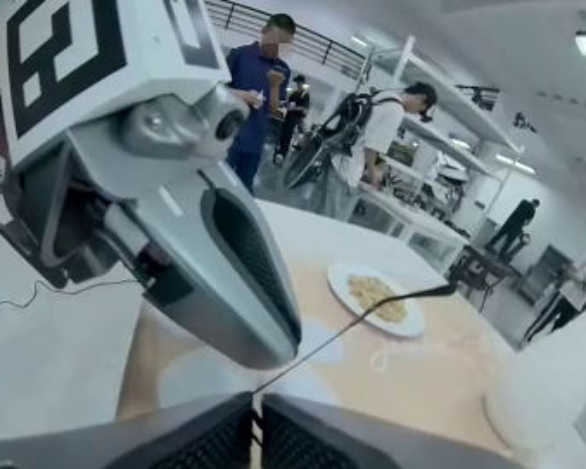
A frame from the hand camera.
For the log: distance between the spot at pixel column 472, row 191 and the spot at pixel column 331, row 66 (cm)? 439.1 cm
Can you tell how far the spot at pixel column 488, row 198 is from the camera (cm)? 280.6 cm
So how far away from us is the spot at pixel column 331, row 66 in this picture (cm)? 549.0 cm
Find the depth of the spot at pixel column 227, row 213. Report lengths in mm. 144 mm
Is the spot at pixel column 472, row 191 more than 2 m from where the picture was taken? yes
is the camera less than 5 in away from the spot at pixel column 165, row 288 yes
